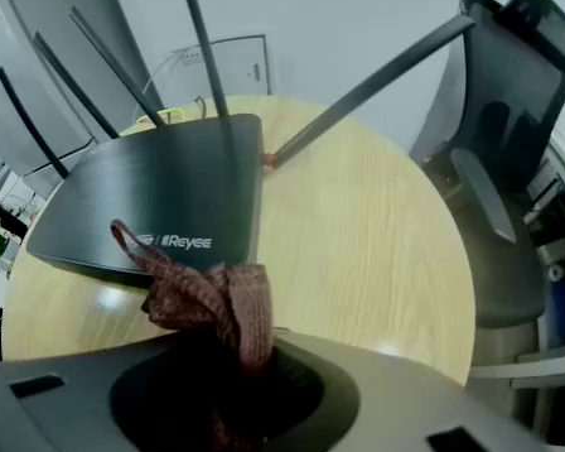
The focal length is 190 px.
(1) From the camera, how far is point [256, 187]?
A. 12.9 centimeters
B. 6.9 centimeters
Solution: A. 12.9 centimeters
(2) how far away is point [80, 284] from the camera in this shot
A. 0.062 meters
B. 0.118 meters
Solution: B. 0.118 meters
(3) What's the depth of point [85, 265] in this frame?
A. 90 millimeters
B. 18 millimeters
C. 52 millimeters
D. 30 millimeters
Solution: A. 90 millimeters
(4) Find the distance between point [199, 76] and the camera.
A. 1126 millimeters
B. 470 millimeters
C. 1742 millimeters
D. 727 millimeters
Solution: B. 470 millimeters
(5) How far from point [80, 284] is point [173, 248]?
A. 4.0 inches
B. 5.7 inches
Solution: B. 5.7 inches
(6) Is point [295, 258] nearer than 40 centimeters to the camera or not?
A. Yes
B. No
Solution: A. Yes
